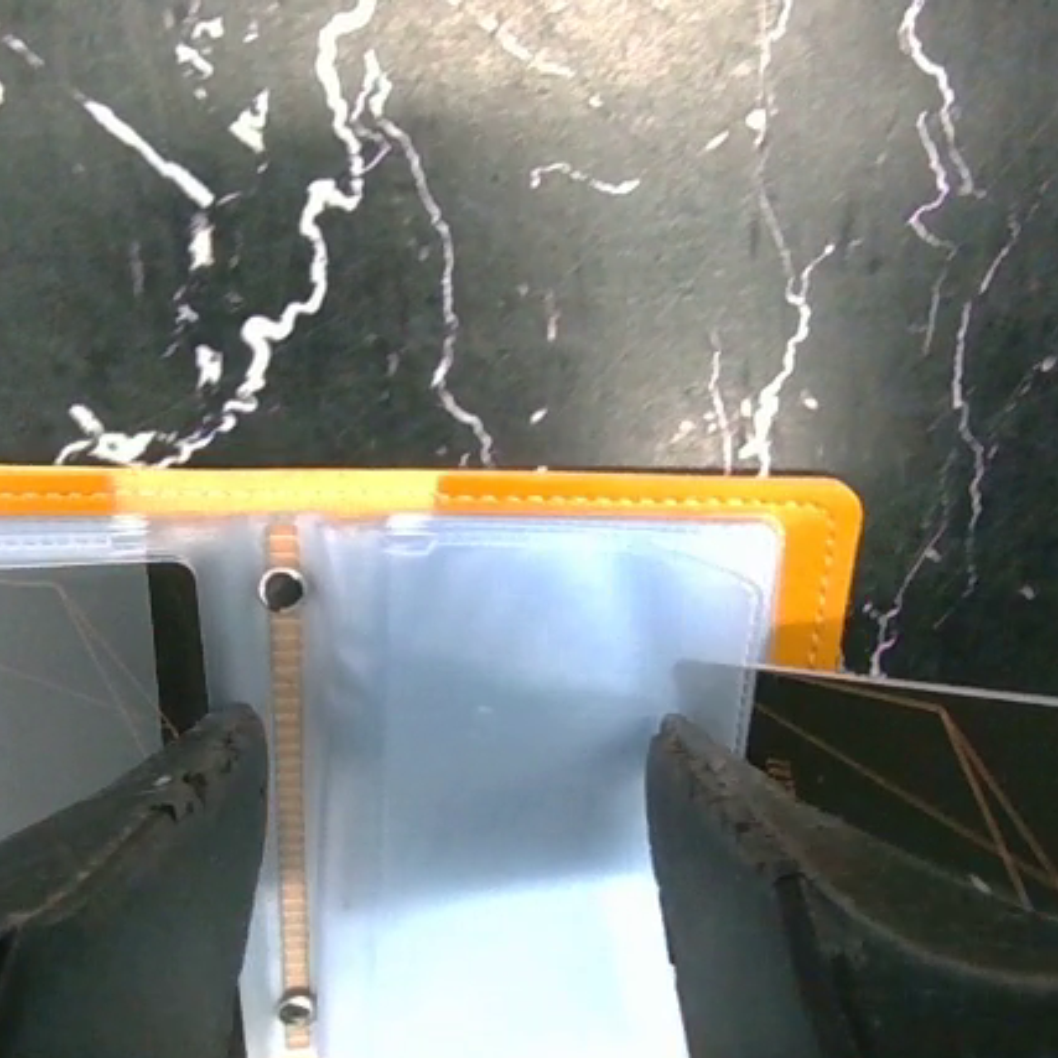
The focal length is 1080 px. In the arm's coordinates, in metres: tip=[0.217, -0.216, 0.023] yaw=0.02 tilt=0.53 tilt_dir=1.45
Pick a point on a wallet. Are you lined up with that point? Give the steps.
Wallet: pixel (462, 625)
Spot straight below the gripper: (449, 719)
Gap right in the picture ≈ 0.002 m
Gap up in the picture ≈ 0.014 m
Picture right, in the arm's axes = (cos(yaw), sin(yaw)) = (cos(0.02), sin(0.02)) = (1.000, 0.020)
Picture up, in the arm's axes = (-sin(yaw), cos(yaw)) = (-0.020, 1.000)
Move = gap right × picture right + gap up × picture up = 0.002 × (1.000, 0.020) + 0.014 × (-0.020, 1.000) = (0.002, 0.014) m
Target = tip + move = (0.217, -0.216) + (0.002, 0.014) = (0.219, -0.202) m
Length of the move = √(0.002² + 0.014²) = 0.014 m
Lined up (within 0.02 m)? 0.014 < 0.02, so yes
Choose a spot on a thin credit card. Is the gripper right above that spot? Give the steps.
Thin credit card: pixel (965, 774)
Spot straight below the gripper: (449, 719)
Gap right in the picture ≈ 0.060 m
Gap up in the picture ≈ 0.005 m (measured in the arm's xy plane; from this camera angle, the point appears below the landing spot)
Picture right, in the arm's axes = (cos(yaw), sin(yaw)) = (cos(0.02), sin(0.02)) = (1.000, 0.020)
Picture up, in the arm's axes = (-sin(yaw), cos(yaw)) = (-0.020, 1.000)
Move = gap right × picture right + gap up × picture up = 0.060 × (1.000, 0.020) + 0.005 × (-0.020, 1.000) = (0.060, 0.006) m
Target = tip + move = (0.217, -0.216) + (0.060, 0.006) = (0.277, -0.210) m
Length of the move = √(0.060² + 0.006²) = 0.060 m
Lined up (within 0.02 m)? 0.060 ≥ 0.02, so no
